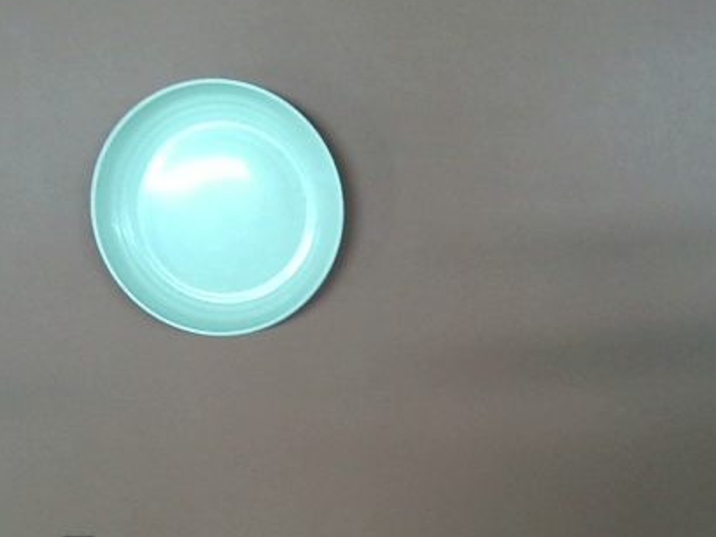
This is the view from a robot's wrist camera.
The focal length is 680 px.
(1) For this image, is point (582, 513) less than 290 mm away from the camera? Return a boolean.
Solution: False
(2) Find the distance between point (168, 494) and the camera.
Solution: 593 mm.
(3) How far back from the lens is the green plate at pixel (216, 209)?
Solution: 556 mm.
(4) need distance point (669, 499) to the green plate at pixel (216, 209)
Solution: 466 mm.
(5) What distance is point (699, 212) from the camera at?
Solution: 557 mm.
